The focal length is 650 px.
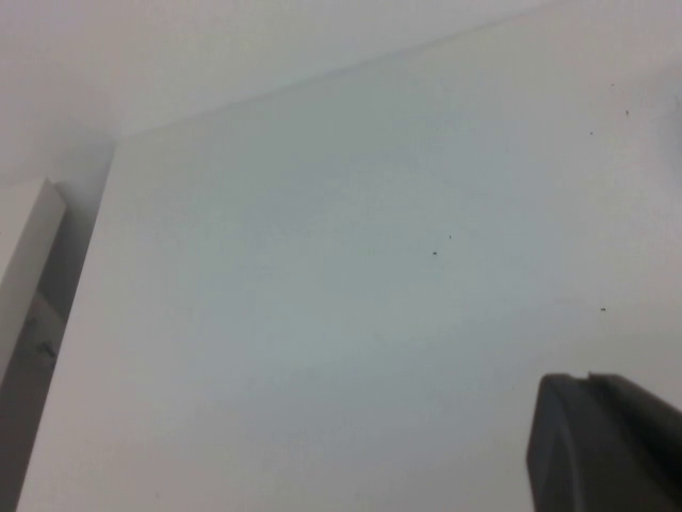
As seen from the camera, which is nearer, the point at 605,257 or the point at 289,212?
the point at 605,257

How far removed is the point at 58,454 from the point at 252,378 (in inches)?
4.63

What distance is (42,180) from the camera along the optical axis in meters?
0.657

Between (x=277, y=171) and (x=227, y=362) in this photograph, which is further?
(x=277, y=171)

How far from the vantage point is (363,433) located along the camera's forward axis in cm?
31.4

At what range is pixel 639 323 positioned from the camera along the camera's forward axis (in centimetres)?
31.0

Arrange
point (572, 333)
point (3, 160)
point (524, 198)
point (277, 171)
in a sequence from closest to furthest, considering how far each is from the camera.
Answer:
point (572, 333)
point (524, 198)
point (277, 171)
point (3, 160)

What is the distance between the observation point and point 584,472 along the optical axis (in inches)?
3.35

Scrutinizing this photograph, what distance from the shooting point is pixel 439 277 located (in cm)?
37.5

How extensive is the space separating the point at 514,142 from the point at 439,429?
23.0 cm

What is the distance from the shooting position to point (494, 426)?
294 mm

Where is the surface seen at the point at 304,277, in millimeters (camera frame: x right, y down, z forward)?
(-25, 10, 414)

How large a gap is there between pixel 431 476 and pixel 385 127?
1.015 feet

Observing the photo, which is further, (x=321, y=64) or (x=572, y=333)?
(x=321, y=64)

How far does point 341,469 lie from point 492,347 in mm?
96

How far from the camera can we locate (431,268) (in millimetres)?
383

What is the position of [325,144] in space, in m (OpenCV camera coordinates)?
(-0.015, -0.096, 0.530)

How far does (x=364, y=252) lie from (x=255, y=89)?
27.7 centimetres

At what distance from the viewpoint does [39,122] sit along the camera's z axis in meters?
0.625

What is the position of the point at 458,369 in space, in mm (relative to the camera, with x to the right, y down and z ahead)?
(57, 53, 323)

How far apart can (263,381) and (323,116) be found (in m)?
0.284

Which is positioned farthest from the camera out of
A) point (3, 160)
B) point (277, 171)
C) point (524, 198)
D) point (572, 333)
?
point (3, 160)

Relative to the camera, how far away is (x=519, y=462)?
0.278m
